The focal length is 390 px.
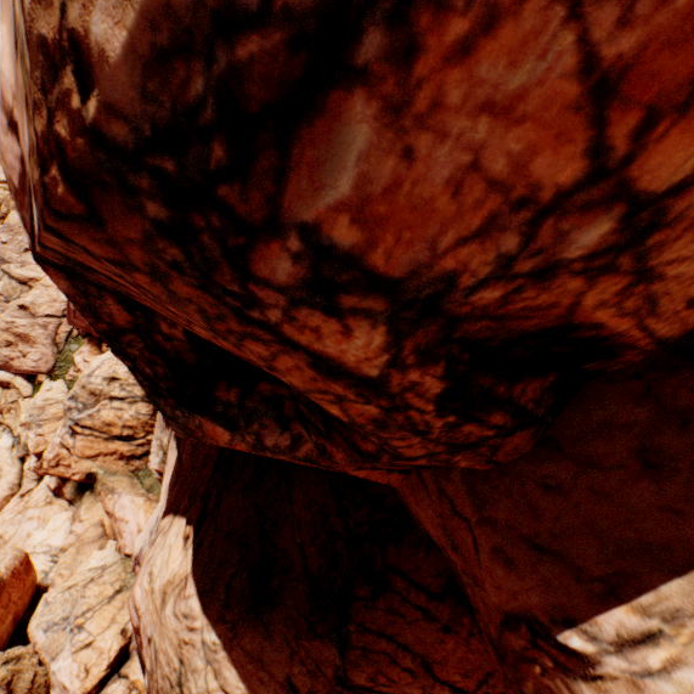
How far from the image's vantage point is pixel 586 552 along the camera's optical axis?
431cm

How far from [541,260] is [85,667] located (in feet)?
111

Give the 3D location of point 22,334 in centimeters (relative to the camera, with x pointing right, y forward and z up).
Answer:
(-3432, 4073, 133)

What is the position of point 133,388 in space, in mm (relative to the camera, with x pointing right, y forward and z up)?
(-19277, 34864, -3684)

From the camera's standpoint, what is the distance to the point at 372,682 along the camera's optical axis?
822cm

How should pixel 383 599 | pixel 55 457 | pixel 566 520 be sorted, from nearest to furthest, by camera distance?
pixel 566 520 < pixel 383 599 < pixel 55 457

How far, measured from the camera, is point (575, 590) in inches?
170

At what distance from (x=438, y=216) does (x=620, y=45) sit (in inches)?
47.4

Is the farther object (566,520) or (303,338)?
(566,520)

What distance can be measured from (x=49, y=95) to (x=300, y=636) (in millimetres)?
10735

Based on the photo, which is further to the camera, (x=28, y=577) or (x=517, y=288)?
(x=28, y=577)

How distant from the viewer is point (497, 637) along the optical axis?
5.40 meters

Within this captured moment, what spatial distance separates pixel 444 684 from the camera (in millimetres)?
7692

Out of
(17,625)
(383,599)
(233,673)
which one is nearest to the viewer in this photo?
(383,599)

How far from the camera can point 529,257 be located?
270 cm

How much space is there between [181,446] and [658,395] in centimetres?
1653

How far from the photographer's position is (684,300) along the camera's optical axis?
339cm

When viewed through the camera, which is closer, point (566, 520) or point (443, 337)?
point (443, 337)

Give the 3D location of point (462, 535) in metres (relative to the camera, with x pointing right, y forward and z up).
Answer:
(1.70, 5.79, -2.77)

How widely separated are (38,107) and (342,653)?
34.6ft

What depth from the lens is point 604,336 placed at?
367 cm

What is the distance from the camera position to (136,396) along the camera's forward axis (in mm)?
34597

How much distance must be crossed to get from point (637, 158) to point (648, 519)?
3.55 m
